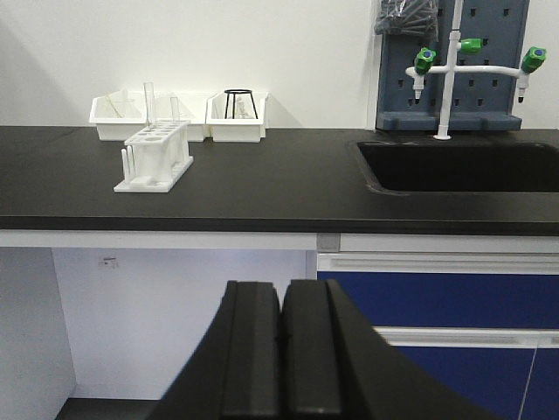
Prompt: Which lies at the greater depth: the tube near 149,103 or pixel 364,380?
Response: The tube near 149,103

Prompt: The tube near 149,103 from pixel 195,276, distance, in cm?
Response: Approximately 49.4 centimetres

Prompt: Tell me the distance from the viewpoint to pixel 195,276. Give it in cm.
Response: Approximately 118.0 centimetres

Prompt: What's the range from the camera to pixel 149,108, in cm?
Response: Approximately 91.6 centimetres

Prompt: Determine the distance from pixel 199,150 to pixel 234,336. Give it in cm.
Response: Approximately 104.4 centimetres

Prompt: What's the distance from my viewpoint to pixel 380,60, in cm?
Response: Approximately 129.9 centimetres

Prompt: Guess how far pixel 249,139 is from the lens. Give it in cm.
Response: Approximately 119.2 centimetres

